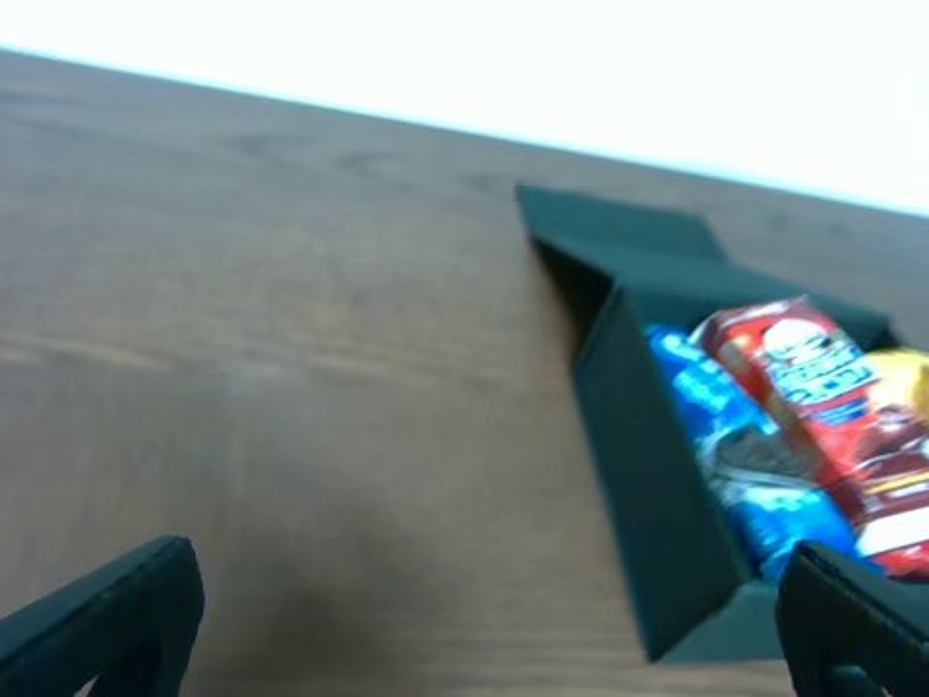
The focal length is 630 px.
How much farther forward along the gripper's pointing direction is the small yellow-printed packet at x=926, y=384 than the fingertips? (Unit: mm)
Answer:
218
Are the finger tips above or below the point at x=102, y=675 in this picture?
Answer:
above
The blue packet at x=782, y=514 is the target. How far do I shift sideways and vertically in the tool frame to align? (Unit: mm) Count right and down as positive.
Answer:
[118, 95]
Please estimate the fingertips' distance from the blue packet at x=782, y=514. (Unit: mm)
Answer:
195
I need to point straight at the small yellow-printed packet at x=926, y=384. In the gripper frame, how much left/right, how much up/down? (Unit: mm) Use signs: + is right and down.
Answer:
[234, 90]
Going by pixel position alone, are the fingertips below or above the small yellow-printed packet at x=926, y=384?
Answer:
below
